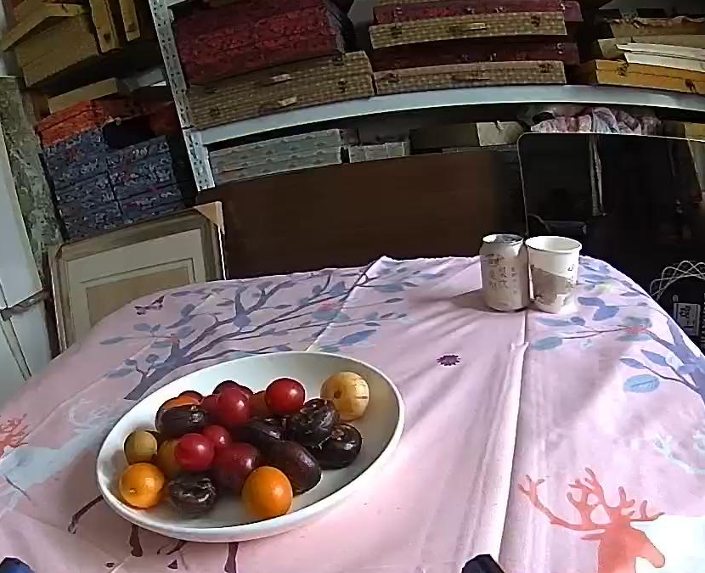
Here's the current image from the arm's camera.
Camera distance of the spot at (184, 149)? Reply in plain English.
The depth of the spot at (184, 149) is 1.60 m.

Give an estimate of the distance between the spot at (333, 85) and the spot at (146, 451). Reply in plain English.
The spot at (333, 85) and the spot at (146, 451) are 1.25 m apart.

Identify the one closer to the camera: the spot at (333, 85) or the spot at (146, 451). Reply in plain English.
Comparing the spot at (333, 85) with the spot at (146, 451), the nearer to the camera is the spot at (146, 451).

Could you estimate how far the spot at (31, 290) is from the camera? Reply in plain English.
The range from the camera to the spot at (31, 290) is 1.58 m.

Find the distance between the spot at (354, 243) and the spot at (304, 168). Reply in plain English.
The spot at (304, 168) lies at a distance from the spot at (354, 243) of about 0.27 m.

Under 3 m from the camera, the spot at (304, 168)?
Yes.

